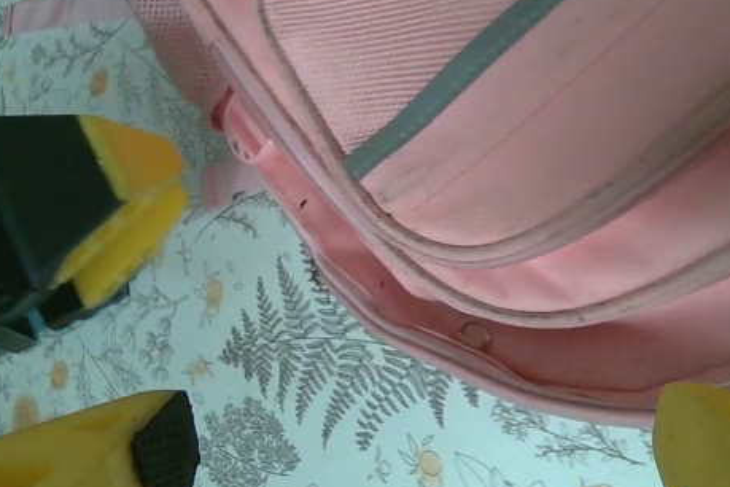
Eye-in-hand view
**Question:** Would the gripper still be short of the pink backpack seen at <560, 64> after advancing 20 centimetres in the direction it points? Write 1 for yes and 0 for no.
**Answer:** 0

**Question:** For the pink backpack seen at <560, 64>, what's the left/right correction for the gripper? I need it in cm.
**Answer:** right by 3.7

